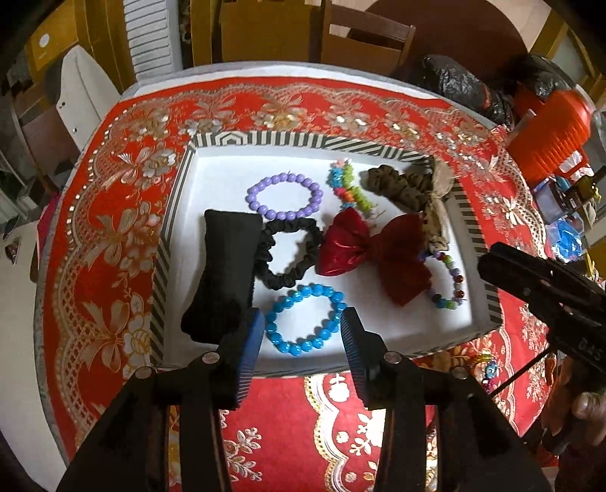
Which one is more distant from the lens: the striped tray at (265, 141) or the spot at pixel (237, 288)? the striped tray at (265, 141)
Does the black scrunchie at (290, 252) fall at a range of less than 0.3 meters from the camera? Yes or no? yes
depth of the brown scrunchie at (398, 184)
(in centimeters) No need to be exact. ~24 centimeters
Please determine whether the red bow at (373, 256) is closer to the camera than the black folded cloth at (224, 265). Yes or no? no
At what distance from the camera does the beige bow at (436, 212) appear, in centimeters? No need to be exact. ~22 centimeters
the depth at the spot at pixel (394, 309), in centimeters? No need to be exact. ~20 centimeters
